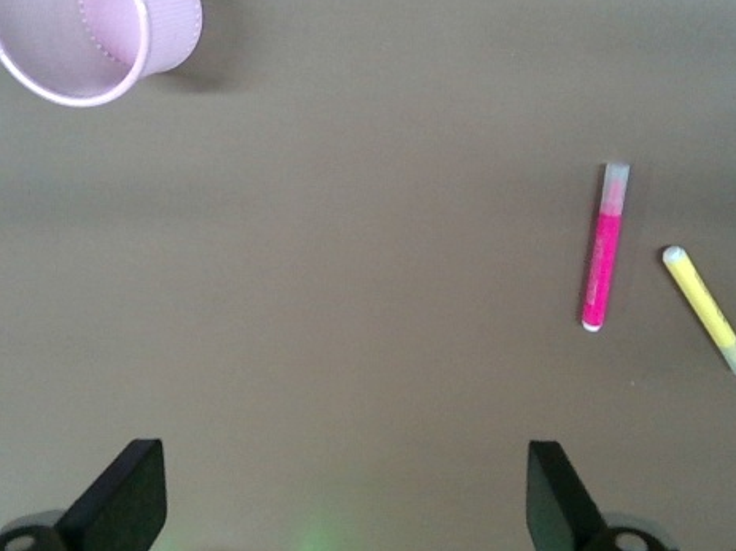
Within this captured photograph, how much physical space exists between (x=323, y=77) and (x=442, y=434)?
1.048 ft

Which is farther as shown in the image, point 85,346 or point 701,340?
point 85,346

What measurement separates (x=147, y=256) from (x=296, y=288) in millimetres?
121

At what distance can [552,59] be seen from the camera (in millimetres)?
397

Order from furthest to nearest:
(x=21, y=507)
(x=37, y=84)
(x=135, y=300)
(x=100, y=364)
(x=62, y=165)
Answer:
1. (x=21, y=507)
2. (x=100, y=364)
3. (x=135, y=300)
4. (x=62, y=165)
5. (x=37, y=84)

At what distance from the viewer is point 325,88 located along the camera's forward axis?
418 millimetres

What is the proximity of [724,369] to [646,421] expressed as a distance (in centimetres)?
7.7

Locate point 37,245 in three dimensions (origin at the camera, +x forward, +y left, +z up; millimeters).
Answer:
(494, 263, 24)

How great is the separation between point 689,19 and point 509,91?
0.120 meters

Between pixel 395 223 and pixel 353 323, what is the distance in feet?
0.309

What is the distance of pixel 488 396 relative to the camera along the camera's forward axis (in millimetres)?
525

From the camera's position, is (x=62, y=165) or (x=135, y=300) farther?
(x=135, y=300)

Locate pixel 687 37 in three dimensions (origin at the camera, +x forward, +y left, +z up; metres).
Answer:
(0.383, -0.206, 0.154)

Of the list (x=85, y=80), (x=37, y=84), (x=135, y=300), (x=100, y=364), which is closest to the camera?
(x=37, y=84)

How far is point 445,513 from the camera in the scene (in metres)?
0.590

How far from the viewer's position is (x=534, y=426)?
53.5 centimetres

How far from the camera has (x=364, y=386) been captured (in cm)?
53.0

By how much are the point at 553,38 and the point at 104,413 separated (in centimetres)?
49.0

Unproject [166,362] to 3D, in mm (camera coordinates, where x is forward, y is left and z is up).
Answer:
(537, 173, -75)

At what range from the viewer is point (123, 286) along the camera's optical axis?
0.505 m

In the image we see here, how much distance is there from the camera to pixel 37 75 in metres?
0.342

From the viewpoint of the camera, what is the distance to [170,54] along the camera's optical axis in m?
0.371

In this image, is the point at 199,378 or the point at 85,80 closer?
the point at 85,80
